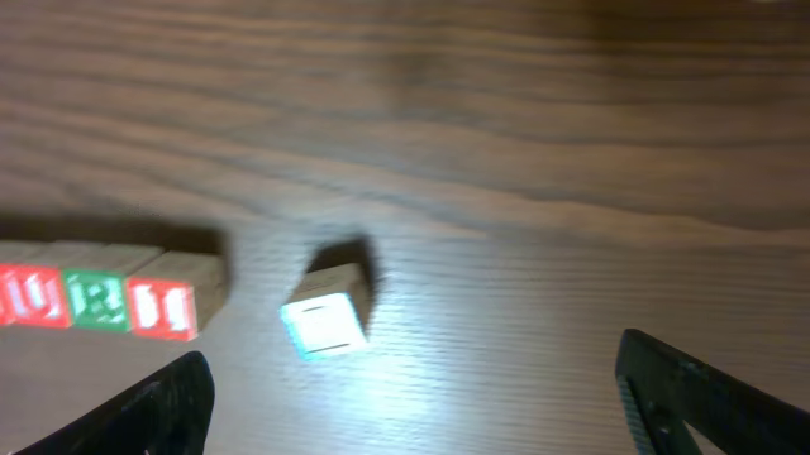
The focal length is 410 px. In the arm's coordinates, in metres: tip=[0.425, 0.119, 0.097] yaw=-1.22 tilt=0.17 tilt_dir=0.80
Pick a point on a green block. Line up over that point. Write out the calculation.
Green block: pixel (94, 288)
Where the gripper would land: (419, 239)
Offset right in the image: about -0.145 m
Offset up in the image: about -0.018 m
Image right, in the arm's axes = (cos(yaw), sin(yaw)) = (cos(-1.22), sin(-1.22)) = (0.344, -0.939)
Image up, in the arm's axes = (-sin(yaw), cos(yaw)) = (0.939, 0.344)
Move = offset right * image right + offset up * image up = -0.145 * (0.344, -0.939) + (-0.018) * (0.939, 0.344) = (-0.067, 0.130) m
New position = tip + move = (0.425, 0.119) + (-0.067, 0.130) = (0.358, 0.249) m
Length of the move = sqrt((-0.067)^2 + 0.130^2) = 0.146 m
Already lined up (within 0.02 m)? 0.146 >= 0.02, so no
